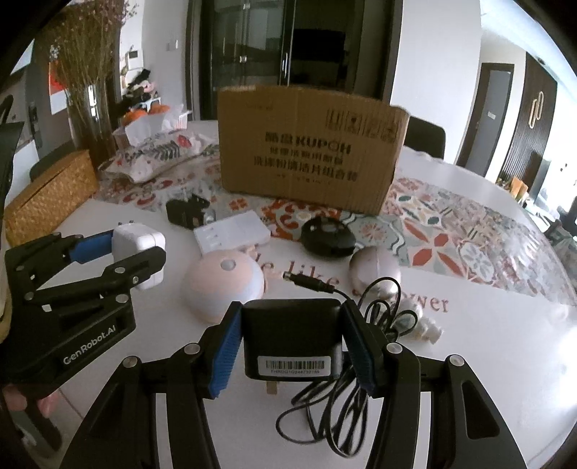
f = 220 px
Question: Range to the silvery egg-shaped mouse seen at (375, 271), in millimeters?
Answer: About 189 mm from the camera.

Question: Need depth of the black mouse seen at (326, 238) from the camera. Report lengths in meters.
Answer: About 0.221 m.

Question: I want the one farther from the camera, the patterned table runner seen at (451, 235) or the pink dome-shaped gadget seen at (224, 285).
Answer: The patterned table runner is further.

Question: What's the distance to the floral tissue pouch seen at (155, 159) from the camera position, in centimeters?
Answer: It's roughly 33.5 cm from the lens.

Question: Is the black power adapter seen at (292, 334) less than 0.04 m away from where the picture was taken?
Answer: No

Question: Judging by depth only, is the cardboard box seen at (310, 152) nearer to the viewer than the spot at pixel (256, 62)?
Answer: Yes

